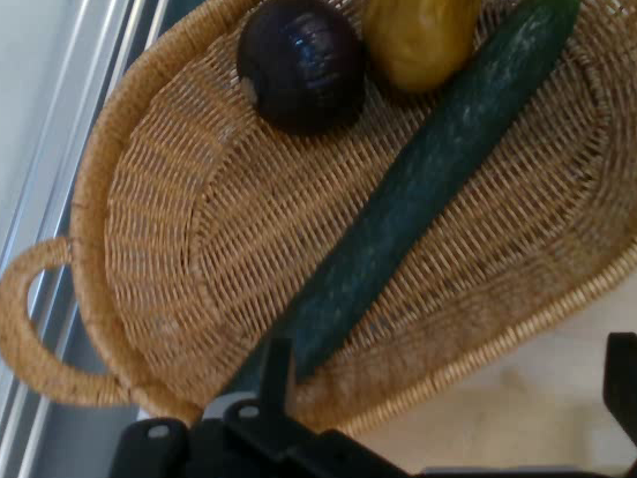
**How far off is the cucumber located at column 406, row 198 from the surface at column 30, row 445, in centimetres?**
35.9 centimetres

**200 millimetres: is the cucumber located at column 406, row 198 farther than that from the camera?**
yes

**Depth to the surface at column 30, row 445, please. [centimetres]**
53.4 centimetres

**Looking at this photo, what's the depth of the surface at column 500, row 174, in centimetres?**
40.5 centimetres

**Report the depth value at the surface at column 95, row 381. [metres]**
0.386 metres

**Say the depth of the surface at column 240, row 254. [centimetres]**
45.7 centimetres

